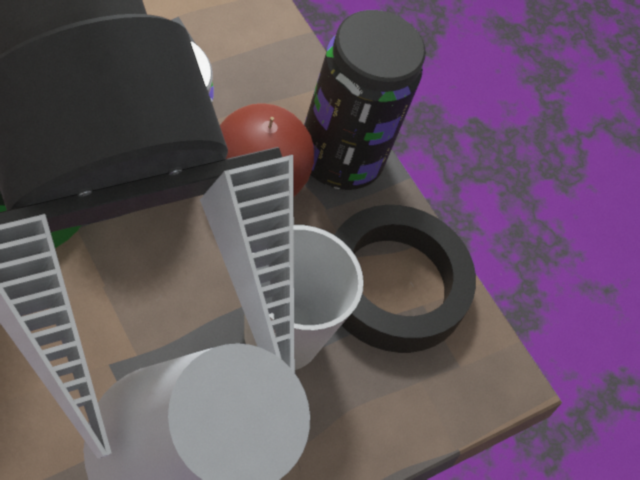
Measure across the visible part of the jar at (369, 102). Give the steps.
True size ≈ 6.6 cm
Opposite edges: (316, 85), (405, 114)
Size in pixels = √((405 - 316)² + (114 - 85)²) = 94 px
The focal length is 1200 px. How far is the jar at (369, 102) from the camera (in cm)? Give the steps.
Distance = focal length · true size / size in pixels = 1200 · 6.6 / 94 = 84.3 cm
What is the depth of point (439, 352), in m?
0.861
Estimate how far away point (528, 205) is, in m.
1.859
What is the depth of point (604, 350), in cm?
174.7
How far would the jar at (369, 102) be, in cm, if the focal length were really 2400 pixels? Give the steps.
Distance = focal length · true size / size in pixels = 2400 · 6.6 / 94 = 168.5 cm
